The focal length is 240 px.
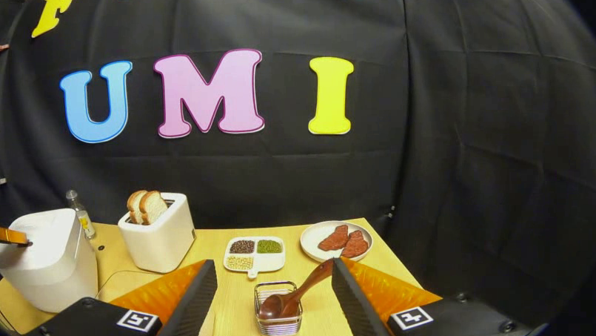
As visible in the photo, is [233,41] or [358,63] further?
[358,63]

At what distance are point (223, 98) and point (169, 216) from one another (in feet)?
1.461

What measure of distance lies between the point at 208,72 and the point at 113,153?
461 mm

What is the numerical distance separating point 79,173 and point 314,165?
2.943ft

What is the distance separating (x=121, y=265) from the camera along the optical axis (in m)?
0.464

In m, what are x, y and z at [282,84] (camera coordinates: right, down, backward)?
(-0.047, -0.312, -0.741)

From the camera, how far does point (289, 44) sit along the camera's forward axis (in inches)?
28.00

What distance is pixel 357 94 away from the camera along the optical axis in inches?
32.21

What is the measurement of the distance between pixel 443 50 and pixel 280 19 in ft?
2.175

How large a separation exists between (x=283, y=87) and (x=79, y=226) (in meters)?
0.764

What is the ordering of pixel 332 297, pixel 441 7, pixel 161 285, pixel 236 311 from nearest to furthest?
pixel 161 285
pixel 236 311
pixel 332 297
pixel 441 7

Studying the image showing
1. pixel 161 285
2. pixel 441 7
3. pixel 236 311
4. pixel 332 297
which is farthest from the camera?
pixel 441 7

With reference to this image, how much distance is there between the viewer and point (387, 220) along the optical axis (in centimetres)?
101.2

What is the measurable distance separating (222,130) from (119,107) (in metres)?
0.380

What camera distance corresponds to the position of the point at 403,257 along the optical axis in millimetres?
953

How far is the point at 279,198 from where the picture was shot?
844mm

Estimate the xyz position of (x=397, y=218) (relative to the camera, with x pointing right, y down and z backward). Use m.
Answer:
(0.456, 0.260, -0.995)

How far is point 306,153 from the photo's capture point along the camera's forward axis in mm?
823

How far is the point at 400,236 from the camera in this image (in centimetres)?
97.8

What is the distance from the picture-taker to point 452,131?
30.10 inches

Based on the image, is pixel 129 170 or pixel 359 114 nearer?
pixel 129 170

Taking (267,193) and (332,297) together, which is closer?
(332,297)

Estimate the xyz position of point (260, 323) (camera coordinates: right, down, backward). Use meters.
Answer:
(-0.050, 0.282, -0.300)
